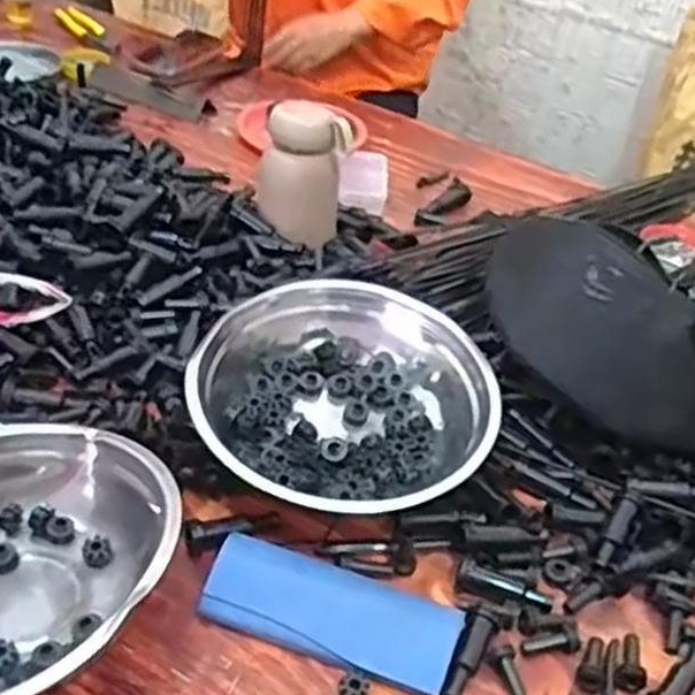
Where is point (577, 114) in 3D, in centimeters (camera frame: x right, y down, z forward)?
(49.8, -50.3, 194.7)

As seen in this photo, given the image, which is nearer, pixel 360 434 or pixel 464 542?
pixel 464 542

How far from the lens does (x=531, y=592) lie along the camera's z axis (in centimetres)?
59.7

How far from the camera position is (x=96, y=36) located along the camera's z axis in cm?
134.9

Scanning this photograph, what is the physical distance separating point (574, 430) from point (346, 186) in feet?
1.385

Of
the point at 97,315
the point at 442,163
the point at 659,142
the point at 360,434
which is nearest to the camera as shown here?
the point at 360,434

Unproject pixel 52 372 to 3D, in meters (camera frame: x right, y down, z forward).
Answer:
(-0.240, 0.021, 0.716)

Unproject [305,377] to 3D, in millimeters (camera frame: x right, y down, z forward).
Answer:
(-34, 25, 707)

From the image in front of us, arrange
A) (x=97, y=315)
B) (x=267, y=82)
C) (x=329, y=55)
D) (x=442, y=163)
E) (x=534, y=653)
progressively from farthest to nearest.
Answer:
1. (x=329, y=55)
2. (x=267, y=82)
3. (x=442, y=163)
4. (x=97, y=315)
5. (x=534, y=653)

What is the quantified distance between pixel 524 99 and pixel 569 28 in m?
0.178

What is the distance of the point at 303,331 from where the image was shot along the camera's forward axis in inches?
28.83

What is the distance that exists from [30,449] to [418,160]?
2.249 feet

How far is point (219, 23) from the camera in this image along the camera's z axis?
2.158 meters

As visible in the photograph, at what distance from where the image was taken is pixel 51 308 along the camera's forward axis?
0.737 m

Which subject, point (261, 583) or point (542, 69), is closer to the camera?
point (261, 583)

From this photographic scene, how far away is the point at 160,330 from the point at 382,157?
43.6 centimetres

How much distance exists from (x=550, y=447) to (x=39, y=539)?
0.398 meters

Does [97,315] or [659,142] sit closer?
[97,315]

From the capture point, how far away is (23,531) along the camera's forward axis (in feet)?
1.968

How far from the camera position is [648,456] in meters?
0.693

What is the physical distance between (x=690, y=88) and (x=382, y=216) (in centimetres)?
94.6

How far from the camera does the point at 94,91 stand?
3.845ft

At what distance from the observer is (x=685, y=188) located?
1.161 m
